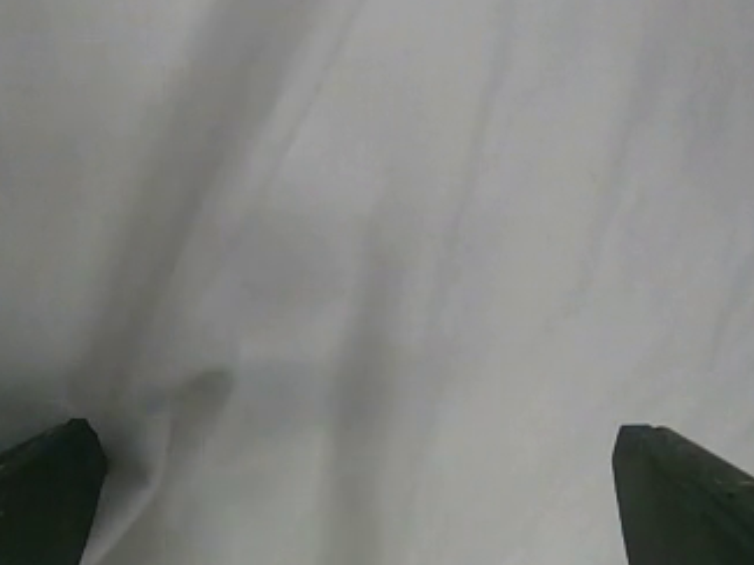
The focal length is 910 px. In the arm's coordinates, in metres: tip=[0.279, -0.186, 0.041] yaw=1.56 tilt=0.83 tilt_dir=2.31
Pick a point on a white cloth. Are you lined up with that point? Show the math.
White cloth: at (366, 138)
Where the gripper would land if it went straight down: (261, 394)
Offset right in the picture: about 0.025 m
Offset up in the picture: about 0.045 m
Picture right, in the arm's axes = (cos(yaw), sin(yaw)) = (cos(1.56), sin(1.56)) = (0.011, 1.000)
Picture up, in the arm's axes = (-sin(yaw), cos(yaw)) = (-1.000, 0.011)
Move = offset right * picture right + offset up * picture up = 0.025 * (0.011, 1.000) + 0.045 * (-1.000, 0.011) = (-0.045, 0.025) m
New position = tip + move = (0.279, -0.186) + (-0.045, 0.025) = (0.234, -0.161) m
Distance to move = sqrt((-0.045)^2 + 0.025^2) = 0.051 m
Lined up (within 0.02 m)? 0.051 >= 0.02, so no
